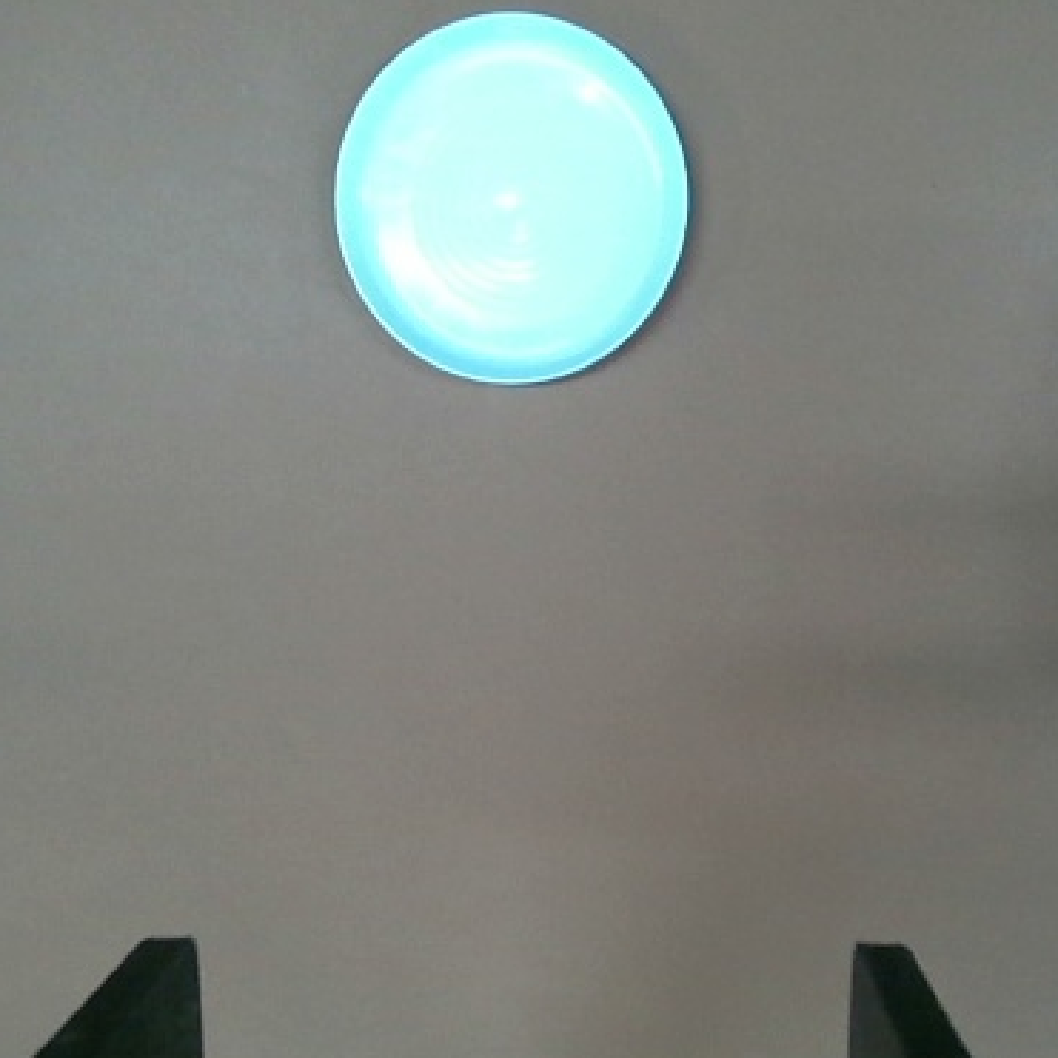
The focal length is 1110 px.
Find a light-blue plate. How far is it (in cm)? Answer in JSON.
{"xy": [511, 163], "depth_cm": 57.9}
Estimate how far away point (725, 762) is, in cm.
64.8
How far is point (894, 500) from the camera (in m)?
0.61
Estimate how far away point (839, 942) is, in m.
0.67
